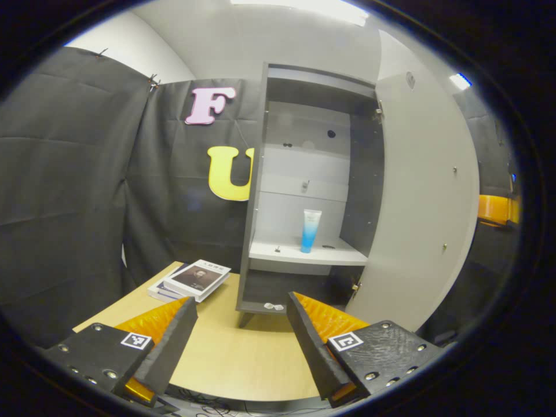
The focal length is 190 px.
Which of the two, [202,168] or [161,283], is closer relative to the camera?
[161,283]

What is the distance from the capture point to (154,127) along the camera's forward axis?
862mm

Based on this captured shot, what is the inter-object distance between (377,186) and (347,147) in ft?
1.059

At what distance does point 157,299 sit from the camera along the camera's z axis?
0.557m

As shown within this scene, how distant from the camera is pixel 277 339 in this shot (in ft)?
1.649

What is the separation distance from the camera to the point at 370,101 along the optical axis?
1.617 feet

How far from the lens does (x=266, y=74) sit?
410 millimetres

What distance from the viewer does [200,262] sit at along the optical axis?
2.675 feet

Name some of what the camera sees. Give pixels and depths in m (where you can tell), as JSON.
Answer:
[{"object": "tube", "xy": [310, 230], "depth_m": 0.528}, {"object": "open cabinet", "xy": [303, 174], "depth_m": 0.765}, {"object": "door", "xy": [417, 197]}, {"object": "table", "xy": [243, 359]}]

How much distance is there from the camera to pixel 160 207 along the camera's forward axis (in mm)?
900

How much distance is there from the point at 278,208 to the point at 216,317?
56.4cm

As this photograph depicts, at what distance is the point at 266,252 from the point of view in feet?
1.671

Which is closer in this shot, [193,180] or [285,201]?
[285,201]

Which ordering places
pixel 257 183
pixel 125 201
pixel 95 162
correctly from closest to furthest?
1. pixel 257 183
2. pixel 95 162
3. pixel 125 201

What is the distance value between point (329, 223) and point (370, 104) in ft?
1.901

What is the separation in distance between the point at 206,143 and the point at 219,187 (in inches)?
12.39

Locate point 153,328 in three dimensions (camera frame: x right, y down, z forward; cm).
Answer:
(-7.1, 8.5, 7.1)

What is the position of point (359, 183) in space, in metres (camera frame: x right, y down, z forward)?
(0.313, -0.104, 0.648)
